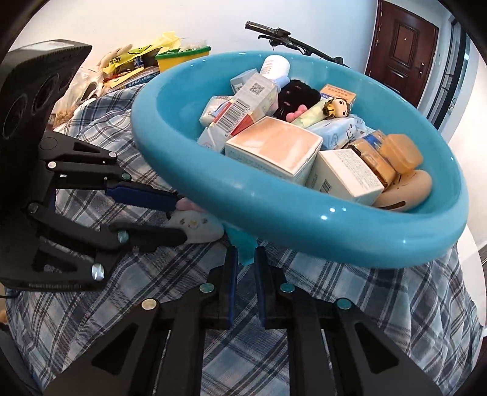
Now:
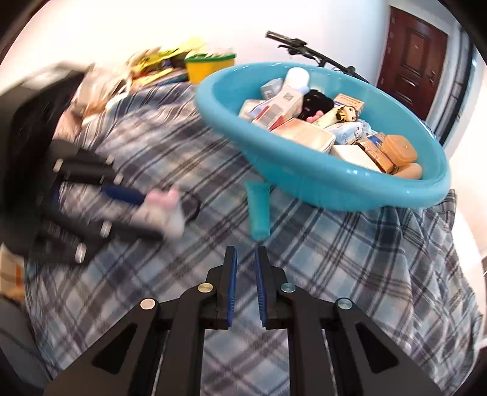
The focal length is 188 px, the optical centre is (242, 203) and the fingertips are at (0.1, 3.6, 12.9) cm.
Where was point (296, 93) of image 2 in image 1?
[267, 84]
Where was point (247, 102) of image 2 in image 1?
[214, 99]
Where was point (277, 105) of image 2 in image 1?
[241, 100]
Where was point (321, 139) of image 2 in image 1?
[303, 145]
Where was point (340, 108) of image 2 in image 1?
[327, 101]
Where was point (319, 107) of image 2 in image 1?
[301, 100]
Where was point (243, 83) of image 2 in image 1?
[209, 78]
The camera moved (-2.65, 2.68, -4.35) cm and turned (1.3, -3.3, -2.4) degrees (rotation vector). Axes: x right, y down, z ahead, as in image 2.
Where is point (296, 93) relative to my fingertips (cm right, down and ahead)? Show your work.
In image 1: (267, 84)
Lens distortion: too large to triangulate
Depth ≈ 17.1 cm
Right of the camera ≈ 5.8 cm
Down from the camera ≈ -11.8 cm
Offset = (right, down, depth) - fingertips = (5.8, -11.8, 17.1) - (0.1, 3.6, 12.9) = (5.7, -15.4, 4.2) cm
Is that point where the fingertips would close? no
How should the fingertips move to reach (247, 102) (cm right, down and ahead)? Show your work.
In image 1: (214, 99)
Lens distortion: too large to triangulate
Depth ≈ 25.5 cm
Right of the camera ≈ 0.8 cm
Down from the camera ≈ -15.2 cm
Offset = (right, down, depth) - fingertips = (0.8, -15.2, 25.5) - (0.1, 3.6, 12.9) = (0.7, -18.8, 12.6) cm
Is that point where the fingertips would close? no
